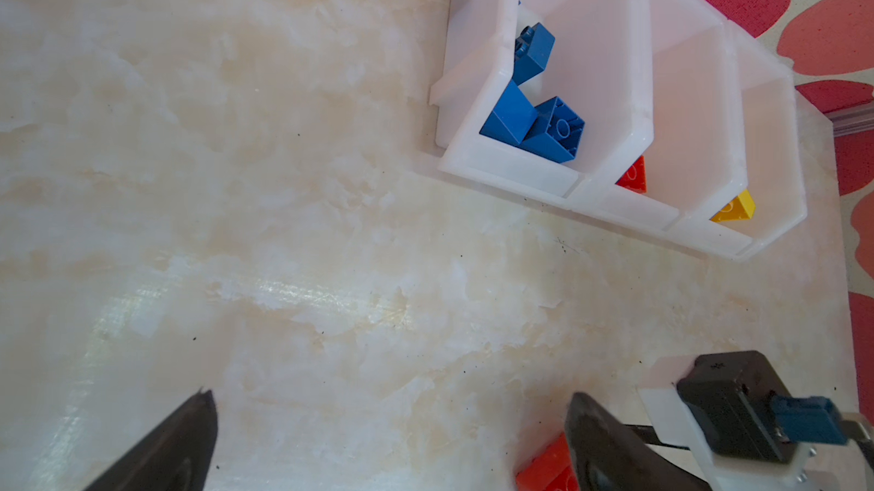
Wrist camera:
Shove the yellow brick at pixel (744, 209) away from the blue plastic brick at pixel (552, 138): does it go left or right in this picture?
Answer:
Right.
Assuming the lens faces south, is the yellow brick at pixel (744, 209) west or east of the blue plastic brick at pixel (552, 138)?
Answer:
West.
